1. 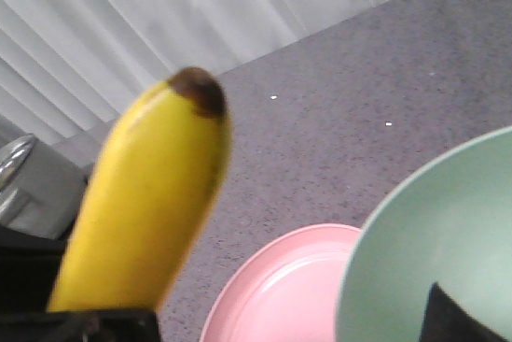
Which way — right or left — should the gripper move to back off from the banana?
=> right
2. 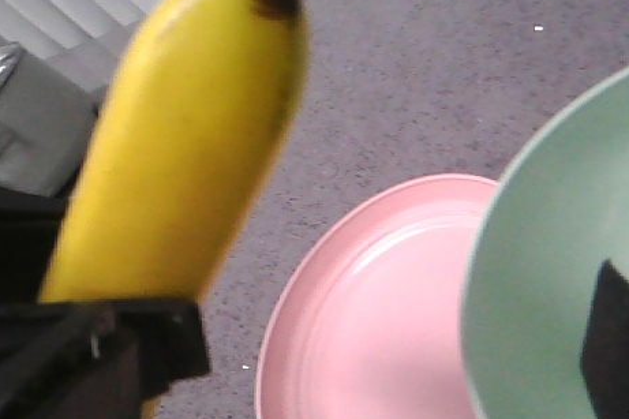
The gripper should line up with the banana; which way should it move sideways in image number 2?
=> left
